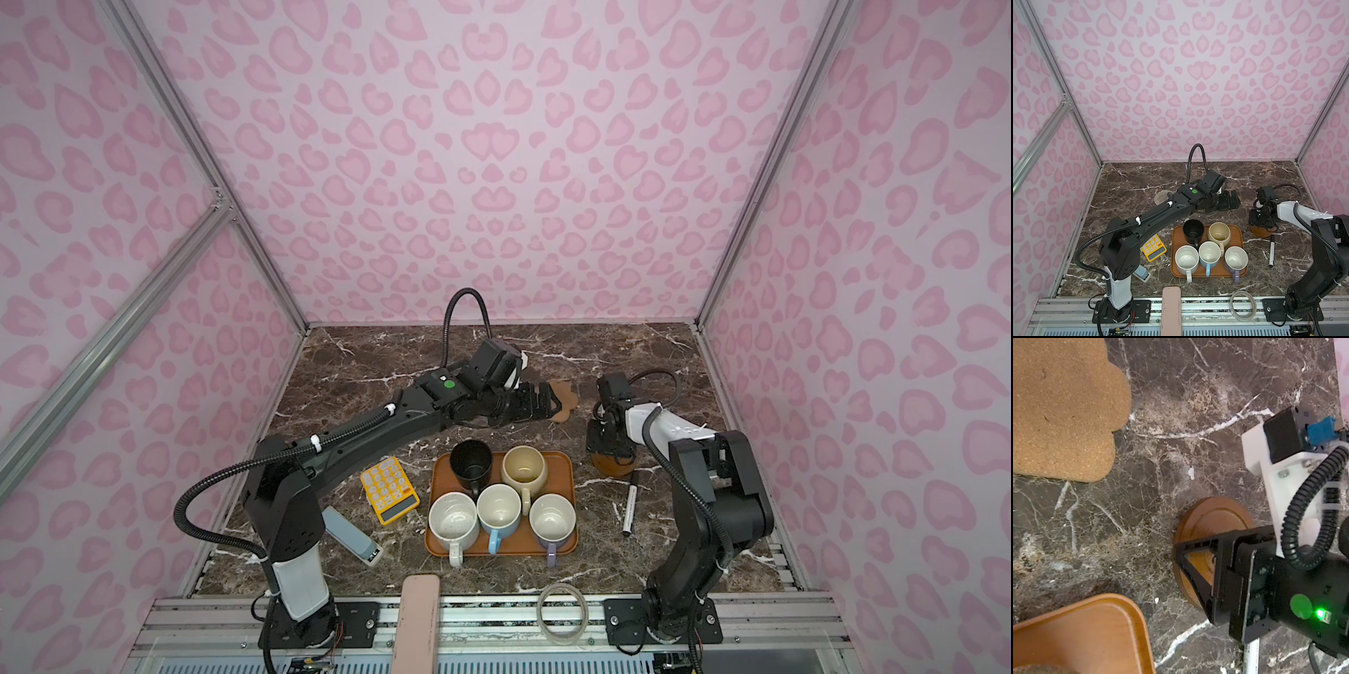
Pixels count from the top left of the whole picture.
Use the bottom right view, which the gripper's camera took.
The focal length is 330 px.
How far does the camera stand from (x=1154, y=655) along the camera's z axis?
28.8 cm

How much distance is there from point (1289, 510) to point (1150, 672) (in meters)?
0.178

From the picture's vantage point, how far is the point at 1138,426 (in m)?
0.296

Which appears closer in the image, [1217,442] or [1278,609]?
[1278,609]

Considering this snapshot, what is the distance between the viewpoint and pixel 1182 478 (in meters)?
0.317

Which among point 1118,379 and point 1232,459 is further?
point 1232,459

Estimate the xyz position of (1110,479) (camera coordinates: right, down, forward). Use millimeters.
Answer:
(-59, -19, 277)

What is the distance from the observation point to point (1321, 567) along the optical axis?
7.99 inches

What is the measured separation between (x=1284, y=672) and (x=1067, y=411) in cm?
35.9

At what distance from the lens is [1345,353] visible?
0.554 meters

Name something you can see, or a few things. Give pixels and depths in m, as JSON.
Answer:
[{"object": "flower-shaped coaster", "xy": [1049, 390], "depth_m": 0.250}]

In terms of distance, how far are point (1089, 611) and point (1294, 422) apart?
0.197 metres

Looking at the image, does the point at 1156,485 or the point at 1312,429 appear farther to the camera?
the point at 1156,485

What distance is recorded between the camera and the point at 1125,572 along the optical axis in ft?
0.913

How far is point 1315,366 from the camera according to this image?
18.07 inches

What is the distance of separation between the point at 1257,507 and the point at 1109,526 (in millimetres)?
178

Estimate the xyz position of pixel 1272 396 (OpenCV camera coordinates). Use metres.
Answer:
(0.109, -0.121, 0.402)

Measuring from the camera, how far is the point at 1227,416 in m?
0.357
